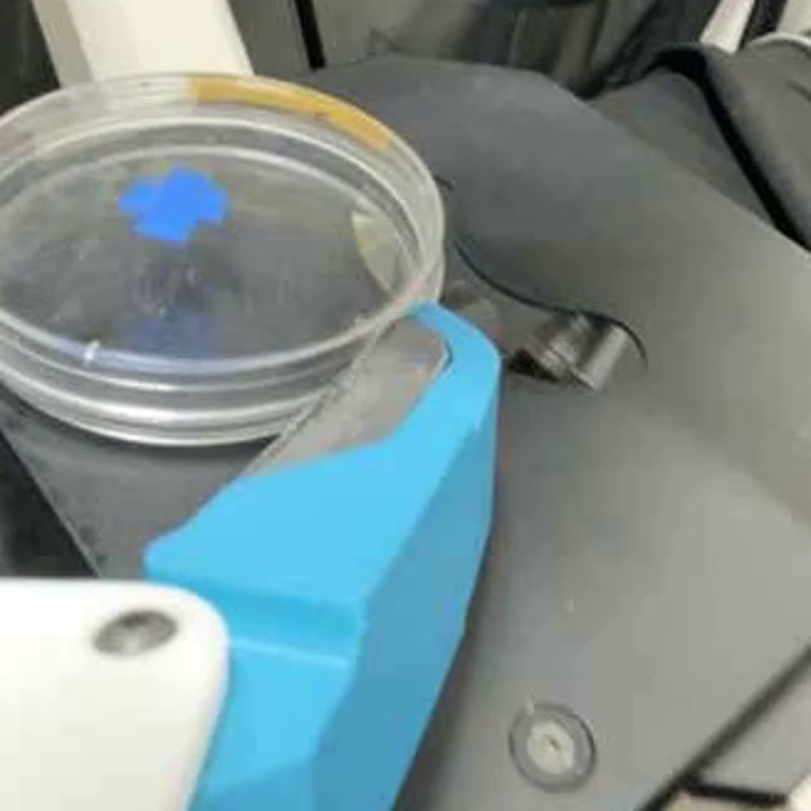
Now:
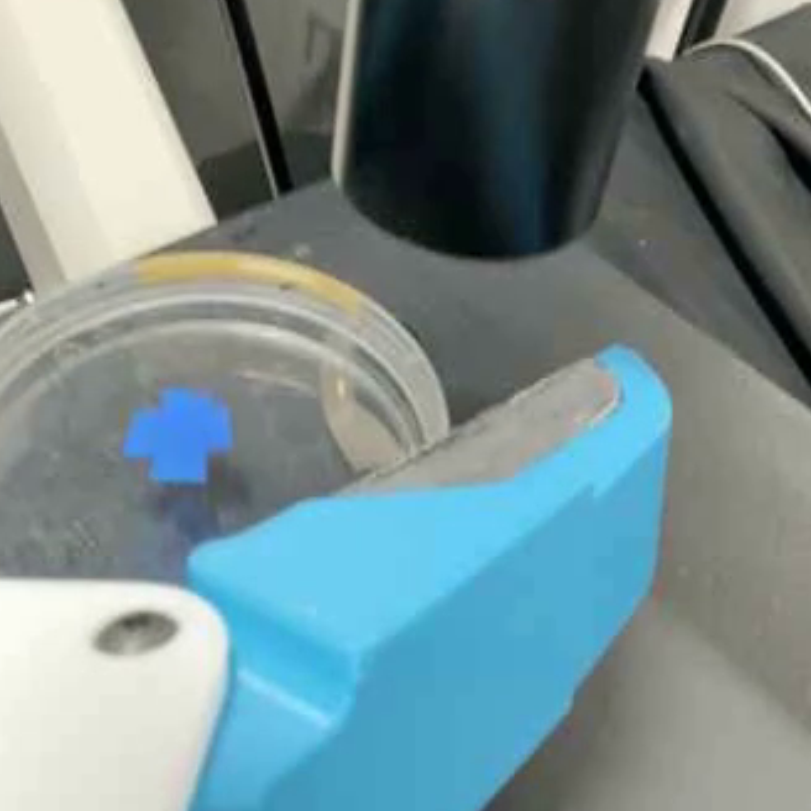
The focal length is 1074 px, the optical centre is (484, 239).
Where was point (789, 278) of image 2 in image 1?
out of view
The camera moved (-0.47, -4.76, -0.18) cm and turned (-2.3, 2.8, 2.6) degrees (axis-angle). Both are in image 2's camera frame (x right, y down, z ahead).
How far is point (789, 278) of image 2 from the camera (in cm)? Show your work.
Same point in image 1: out of view, so can't triangulate
Depth ≈ 60.6 cm
